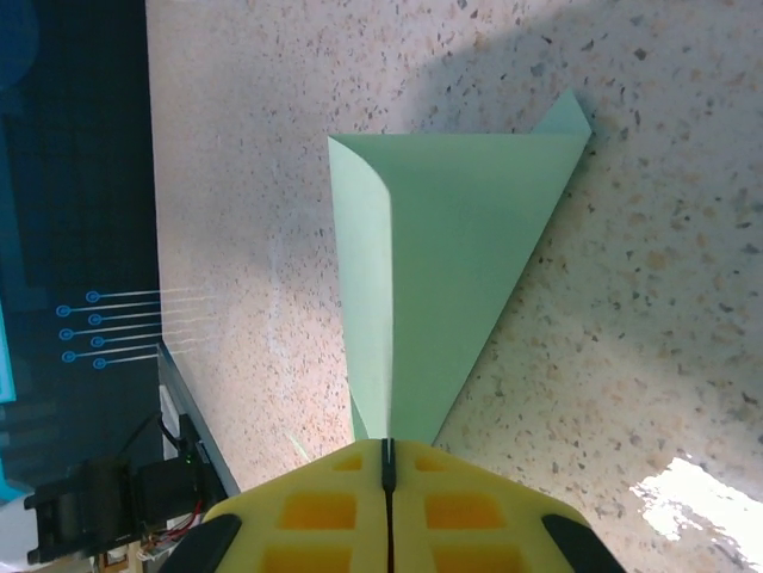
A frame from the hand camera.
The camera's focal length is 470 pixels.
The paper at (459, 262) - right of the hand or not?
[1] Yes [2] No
1
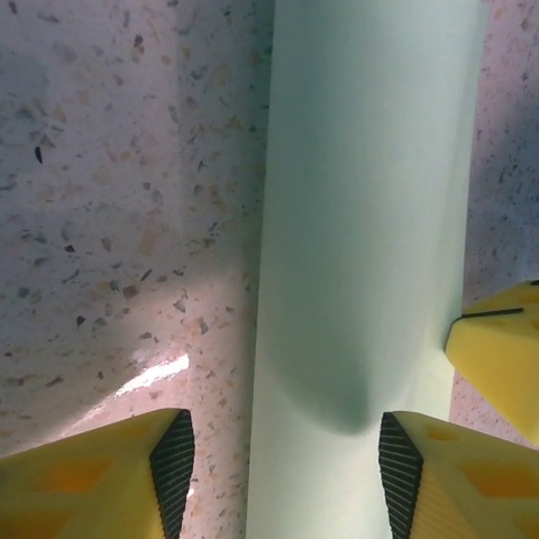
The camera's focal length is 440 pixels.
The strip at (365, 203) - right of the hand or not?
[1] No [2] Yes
2
